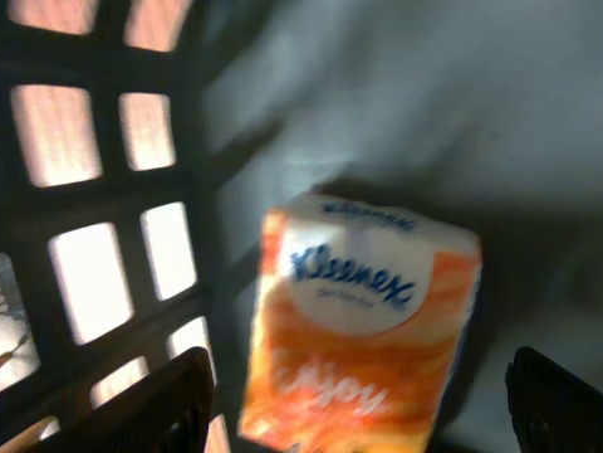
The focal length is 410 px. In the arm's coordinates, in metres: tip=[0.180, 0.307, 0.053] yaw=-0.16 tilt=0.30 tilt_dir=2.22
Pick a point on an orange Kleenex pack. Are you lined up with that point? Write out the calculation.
Orange Kleenex pack: pixel (371, 269)
Spot straight below the gripper: (360, 352)
Gap right in the image ≈ 0.003 m
Gap up in the image ≈ 0.022 m
Image right, in the arm's axes = (cos(yaw), sin(yaw)) = (cos(-0.16), sin(-0.16)) = (0.987, -0.159)
Image up, in the arm's axes = (-sin(yaw), cos(yaw)) = (0.159, 0.987)
Move = gap right × image right + gap up × image up = 0.003 × (0.987, -0.159) + 0.022 × (0.159, 0.987) = (0.006, 0.021) m
Goal = tip + move = (0.180, 0.307) + (0.006, 0.021) = (0.186, 0.328) m
Distance to move = √(0.006² + 0.021²) = 0.022 m
Lined up (within 0.02 m)? 0.022 ≥ 0.02, so no
